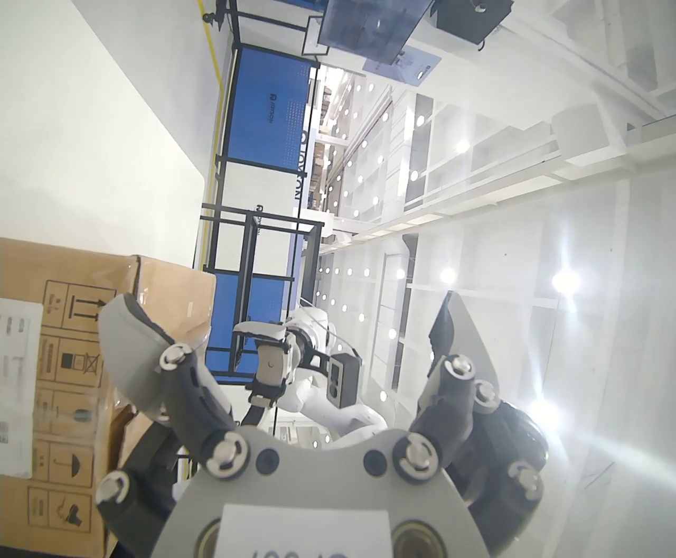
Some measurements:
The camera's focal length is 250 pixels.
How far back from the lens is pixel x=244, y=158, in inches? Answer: around 120.2 inches
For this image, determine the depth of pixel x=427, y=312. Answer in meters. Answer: around 5.328 meters
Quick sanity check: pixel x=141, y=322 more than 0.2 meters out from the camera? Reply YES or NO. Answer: NO
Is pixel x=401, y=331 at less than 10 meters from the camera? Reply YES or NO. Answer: YES
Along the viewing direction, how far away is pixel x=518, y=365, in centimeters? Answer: around 377.2 centimeters
